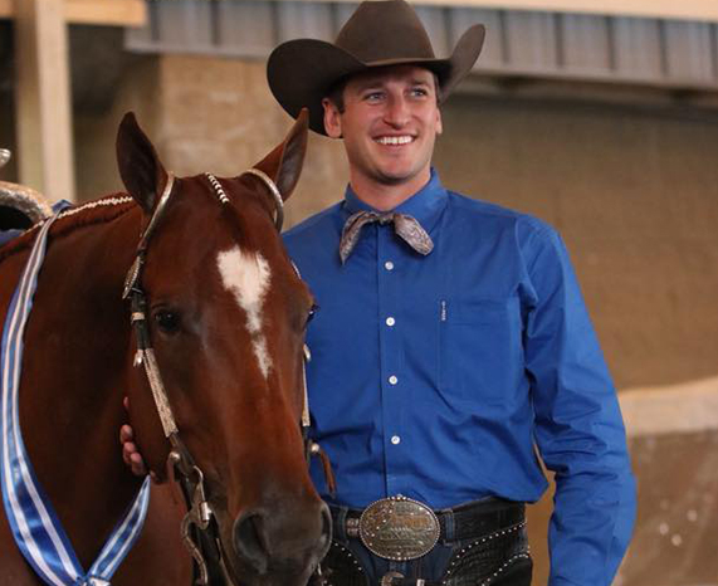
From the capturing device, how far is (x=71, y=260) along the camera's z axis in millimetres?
4930

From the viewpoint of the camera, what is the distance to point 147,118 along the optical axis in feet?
42.8

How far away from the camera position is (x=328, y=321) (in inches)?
197

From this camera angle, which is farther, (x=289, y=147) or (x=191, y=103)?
(x=191, y=103)

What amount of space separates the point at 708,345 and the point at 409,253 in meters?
13.5

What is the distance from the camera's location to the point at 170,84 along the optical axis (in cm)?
1273

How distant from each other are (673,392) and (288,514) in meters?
8.82

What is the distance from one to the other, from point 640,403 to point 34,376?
7.55m

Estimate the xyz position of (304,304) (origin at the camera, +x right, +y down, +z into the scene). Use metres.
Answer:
(-0.08, 0.02, 4.20)

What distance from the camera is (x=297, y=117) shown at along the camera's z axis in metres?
5.07

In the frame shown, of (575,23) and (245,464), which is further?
(575,23)

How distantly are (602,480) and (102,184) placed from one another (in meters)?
9.94

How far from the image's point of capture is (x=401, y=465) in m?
4.77

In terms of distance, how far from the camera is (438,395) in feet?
15.9

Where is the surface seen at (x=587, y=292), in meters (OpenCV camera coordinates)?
(1.45, 0.00, 17.91)

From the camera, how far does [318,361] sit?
5.00 metres

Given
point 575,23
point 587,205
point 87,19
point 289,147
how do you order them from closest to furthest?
point 289,147 < point 87,19 < point 575,23 < point 587,205

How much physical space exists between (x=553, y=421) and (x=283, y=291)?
0.74m

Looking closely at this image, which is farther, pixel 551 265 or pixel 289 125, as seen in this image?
pixel 289 125

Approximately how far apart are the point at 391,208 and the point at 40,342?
2.27ft

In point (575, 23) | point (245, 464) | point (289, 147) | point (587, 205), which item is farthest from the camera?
point (587, 205)

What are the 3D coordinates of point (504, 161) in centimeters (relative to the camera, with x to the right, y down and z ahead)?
(91, -82, 1752)

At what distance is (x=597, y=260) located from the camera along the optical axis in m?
18.0
